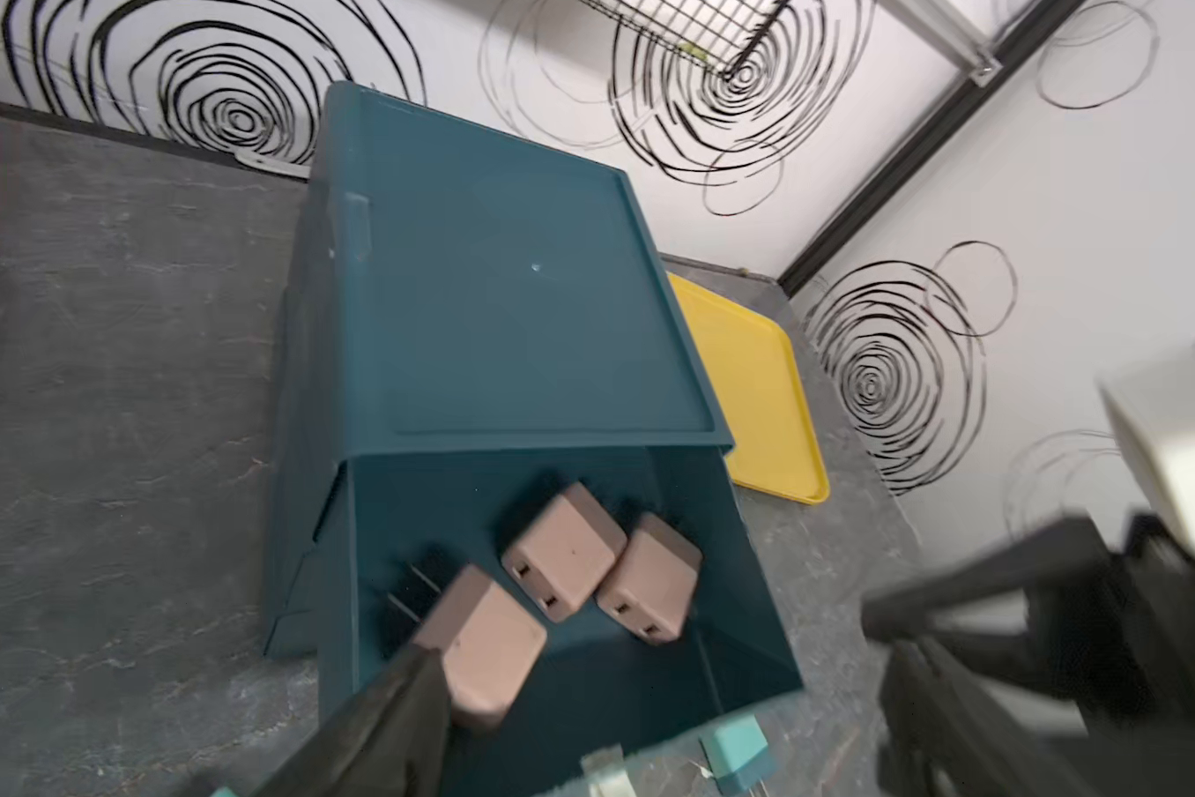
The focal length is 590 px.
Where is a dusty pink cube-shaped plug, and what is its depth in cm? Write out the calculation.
Pixel: (649, 584)
Edges: (620, 560), (690, 602)
Size in the image = √((690 - 620)² + (602 - 560)²) = 82 px
Physical size ≈ 4.2 cm
Distance from the camera = focal length × physical size / size in the image = 590 × 4.2 / 82 = 30.2 cm
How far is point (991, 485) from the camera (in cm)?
74.1
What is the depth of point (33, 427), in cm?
33.6
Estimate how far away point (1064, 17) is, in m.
0.710
